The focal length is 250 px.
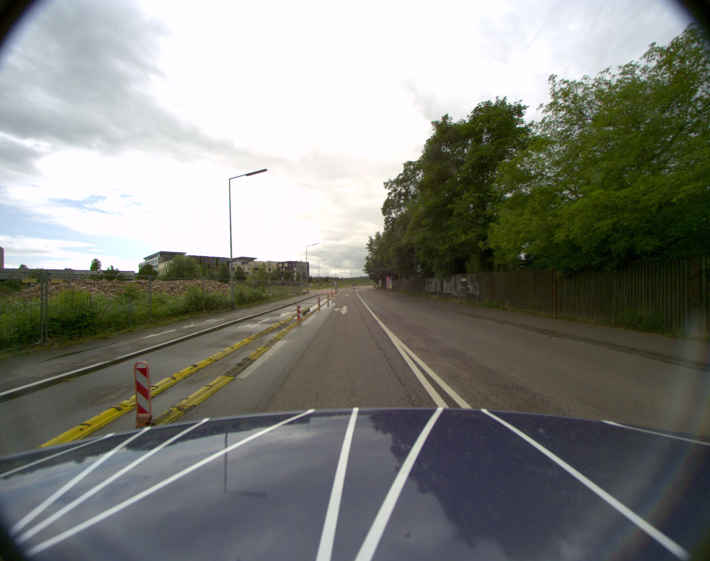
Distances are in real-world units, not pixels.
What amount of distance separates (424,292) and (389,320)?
1612 cm

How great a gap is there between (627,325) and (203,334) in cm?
1352

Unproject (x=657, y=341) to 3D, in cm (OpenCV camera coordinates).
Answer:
(785, 152, 650)

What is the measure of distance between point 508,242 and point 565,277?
2849mm

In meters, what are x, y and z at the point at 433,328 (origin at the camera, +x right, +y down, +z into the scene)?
(2.94, 1.72, 9.53)

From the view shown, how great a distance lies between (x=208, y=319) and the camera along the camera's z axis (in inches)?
494

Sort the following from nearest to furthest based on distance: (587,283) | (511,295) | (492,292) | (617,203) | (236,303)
(617,203) → (587,283) → (511,295) → (492,292) → (236,303)

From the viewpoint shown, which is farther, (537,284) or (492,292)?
(492,292)

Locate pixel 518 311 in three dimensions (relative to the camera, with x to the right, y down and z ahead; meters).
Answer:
(7.95, 1.35, 12.19)

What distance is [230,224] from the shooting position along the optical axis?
1562cm

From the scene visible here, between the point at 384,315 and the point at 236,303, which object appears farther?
the point at 236,303

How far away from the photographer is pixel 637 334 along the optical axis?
7.17 metres

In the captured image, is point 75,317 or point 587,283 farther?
point 587,283

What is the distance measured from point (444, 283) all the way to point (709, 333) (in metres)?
14.6

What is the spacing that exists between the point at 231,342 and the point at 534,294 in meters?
12.7

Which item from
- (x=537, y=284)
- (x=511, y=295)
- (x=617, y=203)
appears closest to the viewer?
(x=617, y=203)

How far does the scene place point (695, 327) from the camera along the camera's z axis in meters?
6.39

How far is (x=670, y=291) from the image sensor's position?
6858mm

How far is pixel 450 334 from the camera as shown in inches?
332

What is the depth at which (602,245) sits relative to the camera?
7559 millimetres

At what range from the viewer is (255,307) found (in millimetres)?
18499

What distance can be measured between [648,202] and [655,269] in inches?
124

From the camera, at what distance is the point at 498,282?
45.3ft
